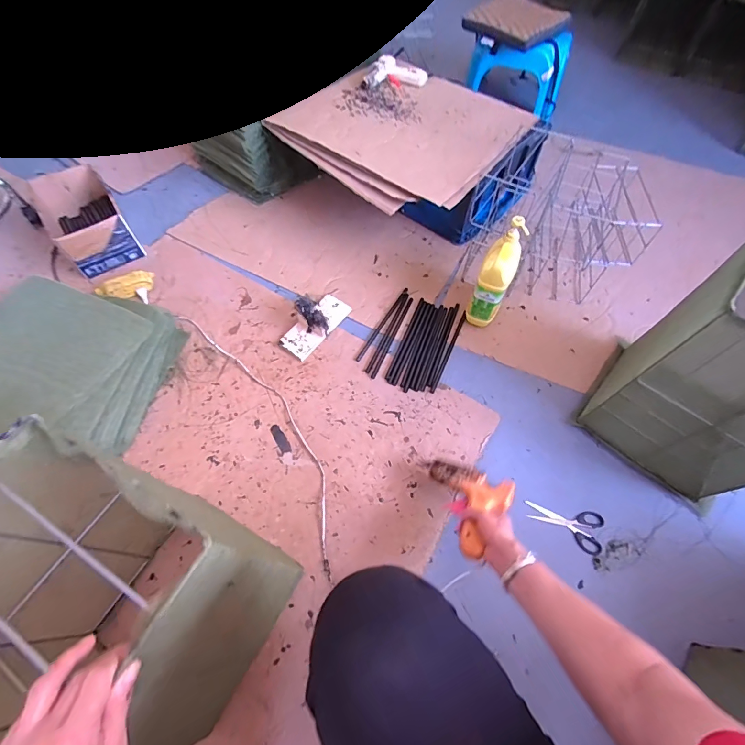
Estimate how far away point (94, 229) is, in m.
1.01
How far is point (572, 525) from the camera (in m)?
0.74
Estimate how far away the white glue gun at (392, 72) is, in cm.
115.0
